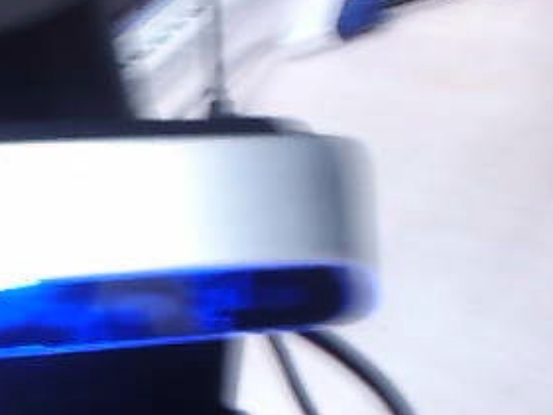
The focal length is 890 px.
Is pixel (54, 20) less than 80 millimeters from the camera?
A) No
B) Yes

A)

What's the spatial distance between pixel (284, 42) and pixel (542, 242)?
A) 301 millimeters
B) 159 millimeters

A)

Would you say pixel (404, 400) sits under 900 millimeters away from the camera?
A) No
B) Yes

B)

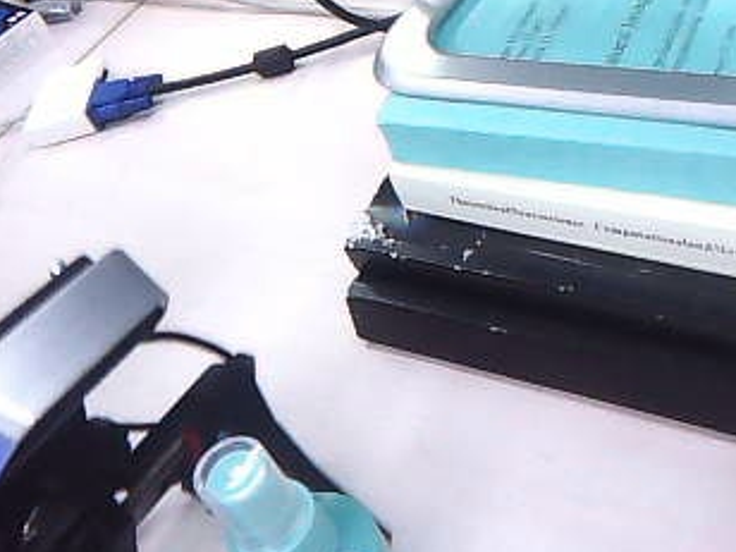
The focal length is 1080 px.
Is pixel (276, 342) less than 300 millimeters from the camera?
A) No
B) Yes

A)

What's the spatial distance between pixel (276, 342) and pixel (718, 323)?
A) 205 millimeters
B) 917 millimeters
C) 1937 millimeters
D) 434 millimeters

A)

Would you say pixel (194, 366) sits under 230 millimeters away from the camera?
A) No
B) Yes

A)

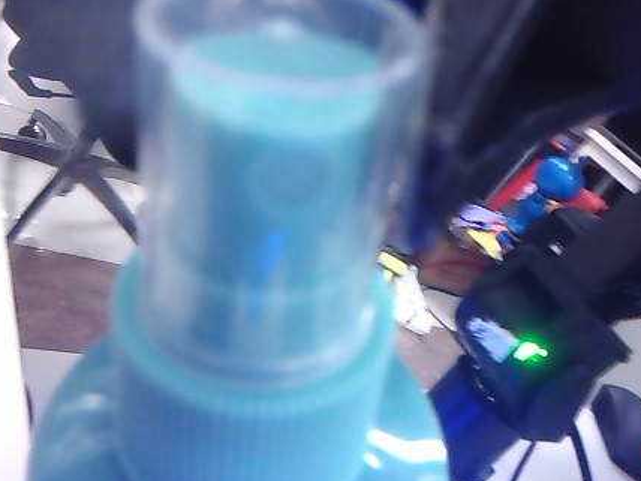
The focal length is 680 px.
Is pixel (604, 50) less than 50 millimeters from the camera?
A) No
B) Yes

A)

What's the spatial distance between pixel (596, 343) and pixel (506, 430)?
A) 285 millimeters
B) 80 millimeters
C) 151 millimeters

B)

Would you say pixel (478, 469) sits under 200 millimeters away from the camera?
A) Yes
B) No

B)

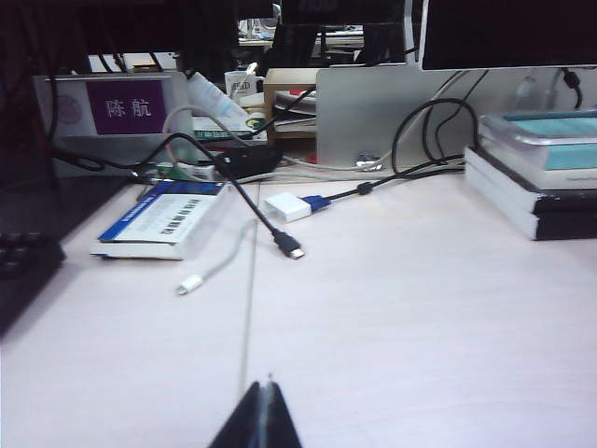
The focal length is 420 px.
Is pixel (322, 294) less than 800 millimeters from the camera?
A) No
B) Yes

B)

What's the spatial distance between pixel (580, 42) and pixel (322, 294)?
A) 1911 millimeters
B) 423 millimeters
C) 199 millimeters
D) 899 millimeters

B)

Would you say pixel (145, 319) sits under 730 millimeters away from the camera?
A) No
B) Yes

B)

